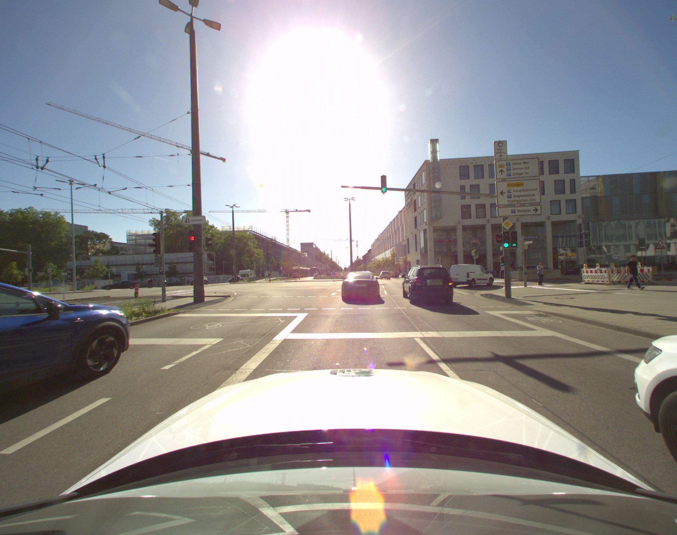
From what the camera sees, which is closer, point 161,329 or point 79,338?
point 79,338

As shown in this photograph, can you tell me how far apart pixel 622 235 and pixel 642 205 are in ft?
20.7

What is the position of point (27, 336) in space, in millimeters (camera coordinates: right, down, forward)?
(-3589, 788, 3184)

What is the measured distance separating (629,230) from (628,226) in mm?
648

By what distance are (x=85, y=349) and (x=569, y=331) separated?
9320mm

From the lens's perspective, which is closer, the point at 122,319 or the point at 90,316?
the point at 90,316

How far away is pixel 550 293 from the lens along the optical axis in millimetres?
12950

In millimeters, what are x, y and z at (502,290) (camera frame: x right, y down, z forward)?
(10164, 1440, 15944)

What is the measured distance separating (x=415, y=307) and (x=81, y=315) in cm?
947

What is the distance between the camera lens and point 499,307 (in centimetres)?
980

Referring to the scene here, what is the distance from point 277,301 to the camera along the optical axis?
13532 mm

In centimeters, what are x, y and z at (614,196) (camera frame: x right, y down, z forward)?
(5052, -1282, 4626)

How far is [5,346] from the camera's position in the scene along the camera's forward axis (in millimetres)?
3009

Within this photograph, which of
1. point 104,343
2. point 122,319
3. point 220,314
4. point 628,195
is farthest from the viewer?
point 628,195

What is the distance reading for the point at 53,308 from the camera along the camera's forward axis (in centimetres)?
346

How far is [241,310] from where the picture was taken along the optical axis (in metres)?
10.4

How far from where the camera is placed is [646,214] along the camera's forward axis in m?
45.7

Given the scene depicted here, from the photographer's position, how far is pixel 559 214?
4423 centimetres

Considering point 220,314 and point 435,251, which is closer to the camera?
point 220,314

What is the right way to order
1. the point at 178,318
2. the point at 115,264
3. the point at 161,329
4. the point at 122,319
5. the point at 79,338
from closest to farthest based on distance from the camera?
the point at 79,338
the point at 122,319
the point at 161,329
the point at 178,318
the point at 115,264

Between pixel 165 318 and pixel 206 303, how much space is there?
408 centimetres

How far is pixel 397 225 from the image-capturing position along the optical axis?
76.4 metres

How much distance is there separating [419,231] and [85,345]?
2088 inches
